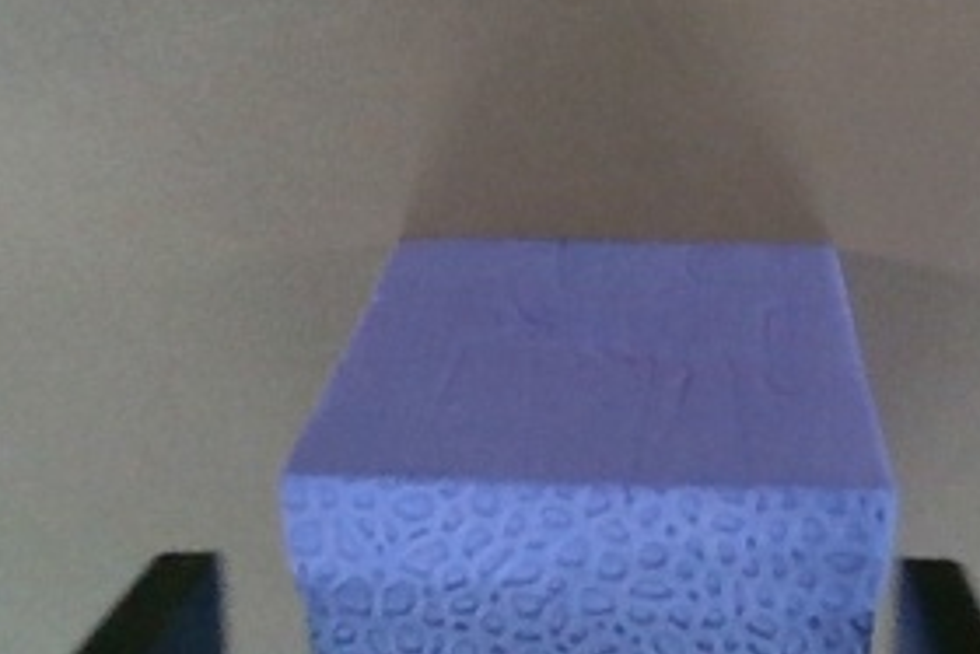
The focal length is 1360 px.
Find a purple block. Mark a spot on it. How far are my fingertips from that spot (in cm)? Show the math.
Where the fingertips would meet: at (556, 653), depth ≈ 16.4 cm
Purple block: at (586, 491), depth ≈ 13.2 cm
Ahead = object depth - fingertip depth = 13.2 - 16.4 = -3.2 cm
Right of the fingertips ≈ 0.5 cm
Down from the fingertips ≈ -2.8 cm
Total distance = sqrt(ahead^2 + right^2 + down^2) = sqrt((-3.2)^2 + 0.5^2 + (-2.8)^2) = 4.3 cm
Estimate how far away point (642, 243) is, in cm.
18.4
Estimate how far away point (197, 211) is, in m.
0.18
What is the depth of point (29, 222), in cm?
18.5
